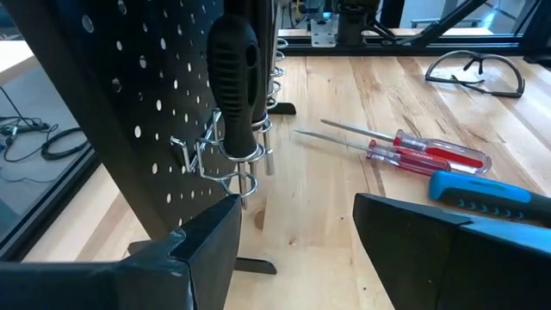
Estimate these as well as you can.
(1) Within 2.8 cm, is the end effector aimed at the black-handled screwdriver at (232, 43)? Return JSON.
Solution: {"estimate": false}
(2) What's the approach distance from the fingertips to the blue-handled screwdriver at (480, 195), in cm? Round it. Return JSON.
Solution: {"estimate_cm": 15}
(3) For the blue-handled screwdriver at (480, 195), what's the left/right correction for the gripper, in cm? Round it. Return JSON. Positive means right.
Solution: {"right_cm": 19}
